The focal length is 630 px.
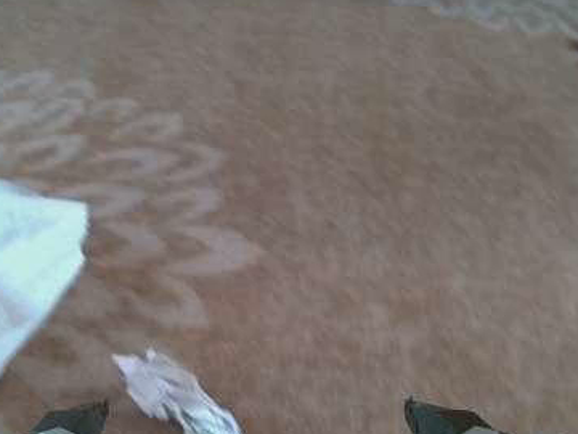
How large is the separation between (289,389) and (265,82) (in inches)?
12.10

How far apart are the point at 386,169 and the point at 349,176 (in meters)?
0.03

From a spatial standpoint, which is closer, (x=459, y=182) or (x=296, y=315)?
(x=296, y=315)

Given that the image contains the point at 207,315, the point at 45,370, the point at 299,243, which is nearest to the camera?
the point at 45,370

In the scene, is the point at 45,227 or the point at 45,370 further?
the point at 45,227

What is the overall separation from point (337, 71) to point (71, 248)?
32.2cm

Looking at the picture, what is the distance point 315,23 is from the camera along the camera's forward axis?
63.3cm

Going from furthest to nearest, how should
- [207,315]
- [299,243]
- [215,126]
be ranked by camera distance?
[215,126], [299,243], [207,315]

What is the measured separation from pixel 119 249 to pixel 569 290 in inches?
9.48

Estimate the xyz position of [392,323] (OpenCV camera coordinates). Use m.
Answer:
(0.050, 0.053, 0.312)

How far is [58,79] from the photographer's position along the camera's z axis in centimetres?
49.8

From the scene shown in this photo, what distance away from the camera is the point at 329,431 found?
25.7 cm

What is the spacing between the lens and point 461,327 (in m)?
0.31

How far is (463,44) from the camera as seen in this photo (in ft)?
2.01

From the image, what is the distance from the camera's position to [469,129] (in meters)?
0.48

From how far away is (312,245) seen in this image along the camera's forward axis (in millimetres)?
356

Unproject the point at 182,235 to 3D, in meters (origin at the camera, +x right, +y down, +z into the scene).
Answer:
(-0.061, 0.011, 0.353)

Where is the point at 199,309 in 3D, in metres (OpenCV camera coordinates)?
(-0.044, 0.046, 0.306)

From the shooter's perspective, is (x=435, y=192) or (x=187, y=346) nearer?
(x=187, y=346)

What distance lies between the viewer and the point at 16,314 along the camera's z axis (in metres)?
0.25

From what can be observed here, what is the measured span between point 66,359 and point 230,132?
22.2 centimetres

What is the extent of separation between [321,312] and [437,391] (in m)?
0.07

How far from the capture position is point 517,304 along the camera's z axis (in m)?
0.33
